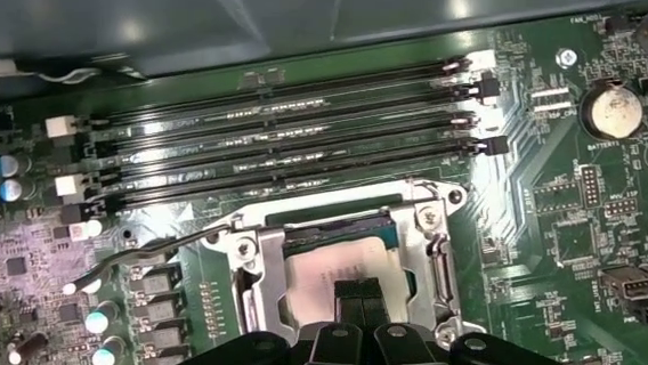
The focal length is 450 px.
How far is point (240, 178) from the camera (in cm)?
17.1
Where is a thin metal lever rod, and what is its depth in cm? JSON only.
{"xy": [142, 251], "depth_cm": 16.5}
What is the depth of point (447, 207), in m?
0.175
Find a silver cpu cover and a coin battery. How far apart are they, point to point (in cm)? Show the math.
Silver cpu cover: pixel (257, 270), depth ≈ 16.9 cm
Coin battery: pixel (610, 111), depth ≈ 17.2 cm
Difference in the image plane ≈ 14.7 cm
Depth difference = 17.2 − 16.9 = 0.3 cm
Distance = √(difference in the image plane² + depth difference²) = √(14.7² + 0.3²) = 14.7 cm
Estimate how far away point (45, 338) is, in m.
0.170
